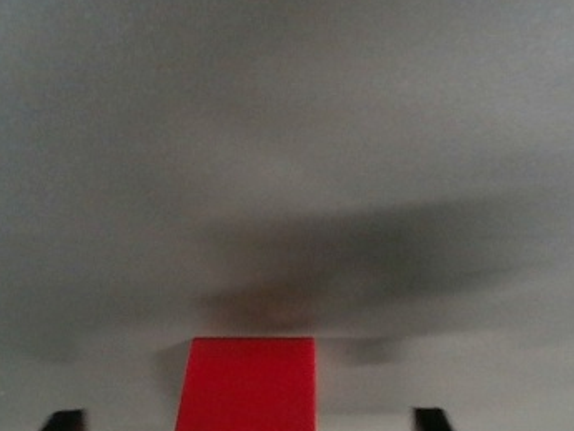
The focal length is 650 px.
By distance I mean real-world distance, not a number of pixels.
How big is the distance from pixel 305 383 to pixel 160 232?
0.183ft

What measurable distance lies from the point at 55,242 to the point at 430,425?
0.103m

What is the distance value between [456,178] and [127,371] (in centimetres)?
11.7

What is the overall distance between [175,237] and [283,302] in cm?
3.6

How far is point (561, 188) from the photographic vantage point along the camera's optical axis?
0.496 feet

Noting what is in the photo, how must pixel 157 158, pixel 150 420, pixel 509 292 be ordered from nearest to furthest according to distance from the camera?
1. pixel 157 158
2. pixel 509 292
3. pixel 150 420

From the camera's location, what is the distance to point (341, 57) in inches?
5.23

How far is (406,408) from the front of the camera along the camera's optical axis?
20.7 centimetres

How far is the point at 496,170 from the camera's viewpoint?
0.488 ft

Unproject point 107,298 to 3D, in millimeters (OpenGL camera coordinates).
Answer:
(-50, -23, -180)

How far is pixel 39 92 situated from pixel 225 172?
4.5 cm

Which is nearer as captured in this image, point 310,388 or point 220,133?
point 220,133

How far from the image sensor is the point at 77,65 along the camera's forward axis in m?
0.136

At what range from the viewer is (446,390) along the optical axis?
200 mm

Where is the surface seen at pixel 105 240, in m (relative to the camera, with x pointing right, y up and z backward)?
(-0.047, -0.006, -0.167)

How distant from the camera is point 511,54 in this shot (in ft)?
0.429

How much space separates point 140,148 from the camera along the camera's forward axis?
149 mm

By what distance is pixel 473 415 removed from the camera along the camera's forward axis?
20.7cm

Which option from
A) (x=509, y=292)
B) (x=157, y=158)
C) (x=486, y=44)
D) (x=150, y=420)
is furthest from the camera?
(x=150, y=420)

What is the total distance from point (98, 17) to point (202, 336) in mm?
96

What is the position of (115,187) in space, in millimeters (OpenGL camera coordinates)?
(-41, 7, -156)

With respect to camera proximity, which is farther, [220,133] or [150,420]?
[150,420]

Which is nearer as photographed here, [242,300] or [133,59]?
[133,59]
